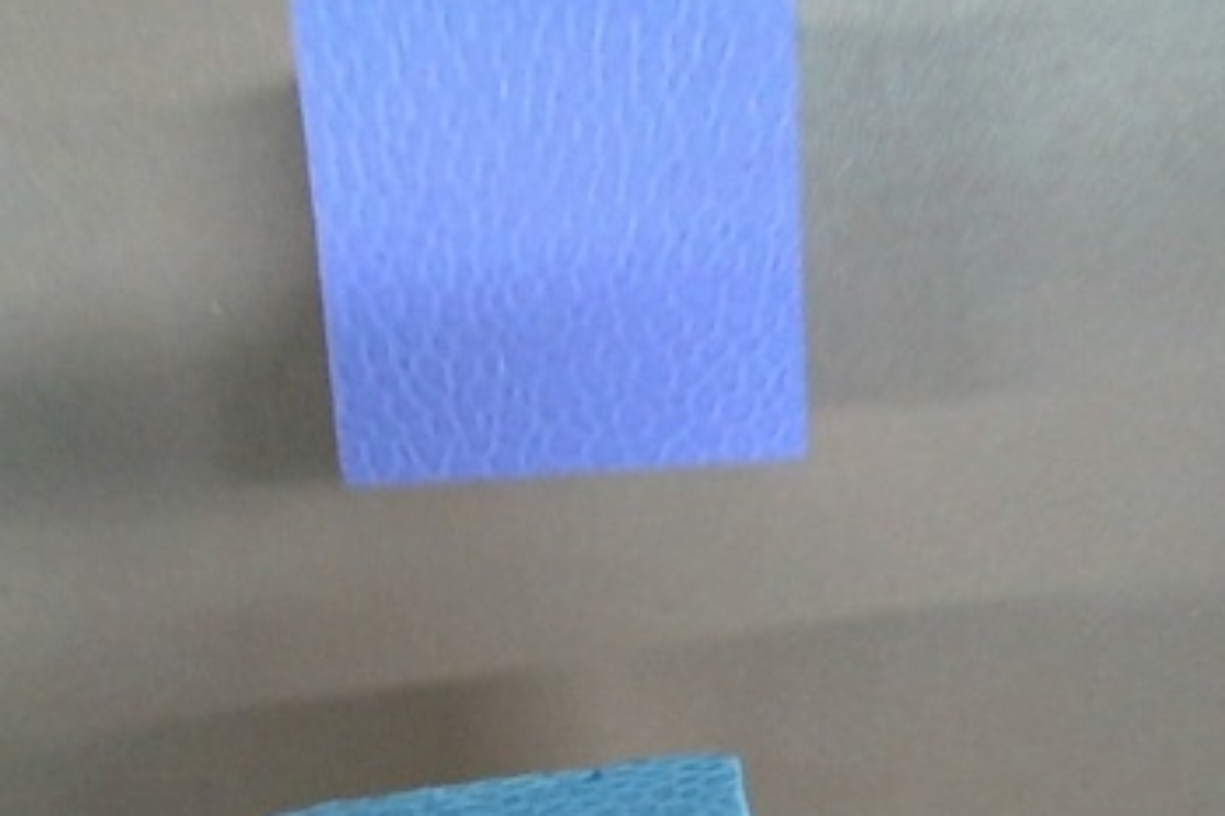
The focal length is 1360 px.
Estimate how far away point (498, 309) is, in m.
0.16
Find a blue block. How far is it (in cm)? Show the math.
Position in the image: (558, 155)
Edge pixels: (317, 235), (800, 210)
Span in pixels = √((800 − 317)² + (235 − 210)²) = 484 px
True span ≈ 5.7 cm
Depth = focal length × true span / span in pixels = 1360 × 5.7 / 484 = 16.0 cm
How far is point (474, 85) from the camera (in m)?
0.15
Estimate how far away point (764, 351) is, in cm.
16.5
